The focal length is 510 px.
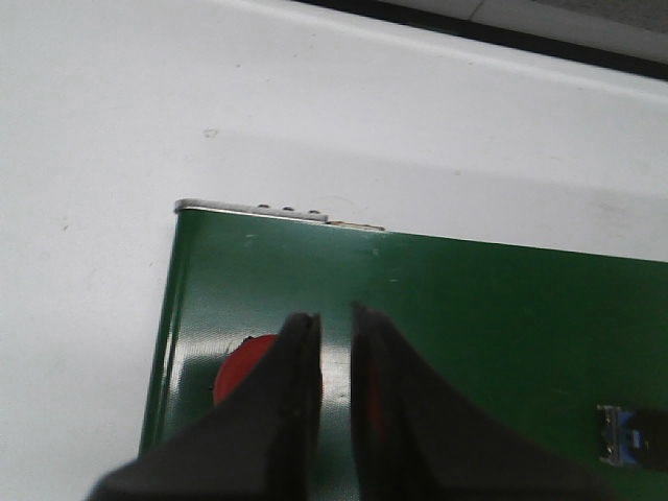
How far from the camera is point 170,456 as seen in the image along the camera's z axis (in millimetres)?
62

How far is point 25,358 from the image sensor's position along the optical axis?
0.291m

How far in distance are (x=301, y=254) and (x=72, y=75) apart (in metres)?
0.203

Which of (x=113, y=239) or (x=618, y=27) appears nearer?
(x=113, y=239)

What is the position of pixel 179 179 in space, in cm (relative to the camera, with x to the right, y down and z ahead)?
(-10.1, -3.1, 33.3)

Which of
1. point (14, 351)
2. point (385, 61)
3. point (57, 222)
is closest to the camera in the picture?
point (14, 351)

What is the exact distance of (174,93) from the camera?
1.139 feet

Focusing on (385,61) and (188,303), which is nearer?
(188,303)

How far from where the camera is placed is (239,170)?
34.2 cm

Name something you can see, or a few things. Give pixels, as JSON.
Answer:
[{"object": "red button", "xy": [241, 367]}]

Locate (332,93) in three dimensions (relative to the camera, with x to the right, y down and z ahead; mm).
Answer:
(-2, -97, 371)

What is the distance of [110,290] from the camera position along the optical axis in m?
0.309

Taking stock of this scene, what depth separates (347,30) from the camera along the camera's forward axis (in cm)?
38.7

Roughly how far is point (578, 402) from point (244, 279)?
7.47 inches

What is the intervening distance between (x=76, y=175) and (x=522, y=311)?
0.914ft

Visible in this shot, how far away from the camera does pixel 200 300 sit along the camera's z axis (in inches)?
9.91

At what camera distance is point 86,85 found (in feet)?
1.106

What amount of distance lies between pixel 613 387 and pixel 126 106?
338 mm
